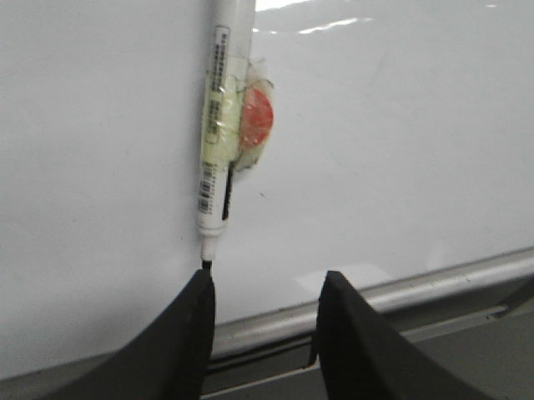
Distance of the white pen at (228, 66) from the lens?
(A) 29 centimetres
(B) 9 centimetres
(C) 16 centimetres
C
